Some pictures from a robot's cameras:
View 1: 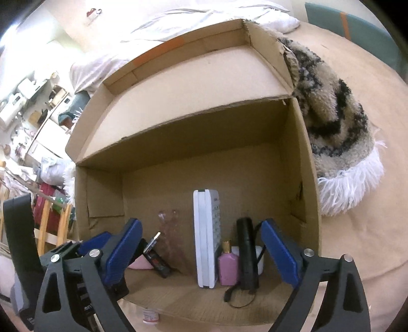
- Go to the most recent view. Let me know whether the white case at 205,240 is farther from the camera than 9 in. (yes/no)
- no
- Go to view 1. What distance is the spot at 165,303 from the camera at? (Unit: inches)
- Its depth is about 5.0 in.
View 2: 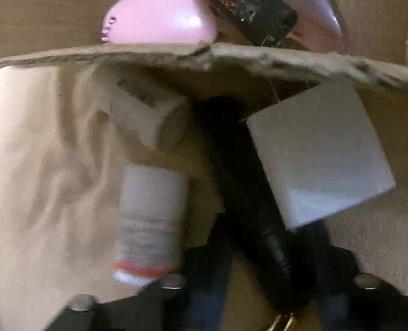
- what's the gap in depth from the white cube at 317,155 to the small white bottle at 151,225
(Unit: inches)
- I'd say 0.9 in.
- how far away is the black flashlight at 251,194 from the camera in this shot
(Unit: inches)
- Close to 4.2 in.
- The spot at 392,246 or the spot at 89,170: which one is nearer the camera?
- The spot at 392,246.
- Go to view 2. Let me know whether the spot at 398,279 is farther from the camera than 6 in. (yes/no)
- no
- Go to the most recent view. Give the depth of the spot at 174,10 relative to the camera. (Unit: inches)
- Looks like 4.8 in.
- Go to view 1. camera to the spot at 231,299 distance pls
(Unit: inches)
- About 4.9 in.
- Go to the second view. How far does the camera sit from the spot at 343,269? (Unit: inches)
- 3.3 in from the camera.
